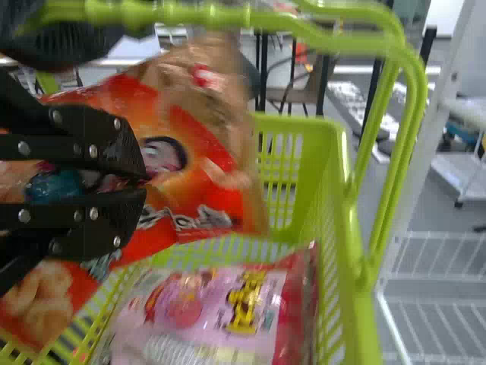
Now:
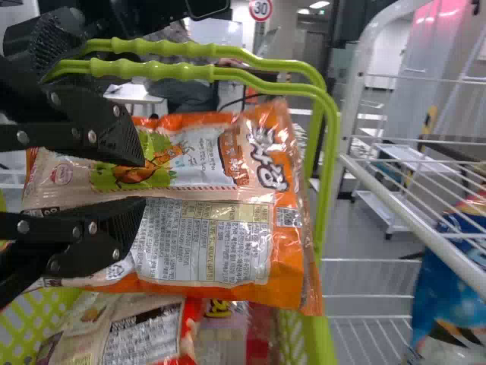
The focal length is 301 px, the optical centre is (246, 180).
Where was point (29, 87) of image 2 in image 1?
on the gripper
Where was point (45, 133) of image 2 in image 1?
on the gripper
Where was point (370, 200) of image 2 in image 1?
[437, 164]
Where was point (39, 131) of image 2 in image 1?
on the gripper
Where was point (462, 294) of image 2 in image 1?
out of view
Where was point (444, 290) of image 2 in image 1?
out of view
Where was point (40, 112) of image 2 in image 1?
on the gripper
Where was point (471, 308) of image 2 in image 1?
out of view
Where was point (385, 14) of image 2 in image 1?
out of view
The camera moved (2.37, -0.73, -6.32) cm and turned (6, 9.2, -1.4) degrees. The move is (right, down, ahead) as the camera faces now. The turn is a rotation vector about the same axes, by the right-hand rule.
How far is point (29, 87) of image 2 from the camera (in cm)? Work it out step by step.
Same point in image 1: it moves with the camera, so can't triangulate
Depth: about 10.5 cm
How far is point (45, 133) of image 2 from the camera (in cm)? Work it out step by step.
Same point in image 1: it moves with the camera, so can't triangulate
Depth: about 10.8 cm
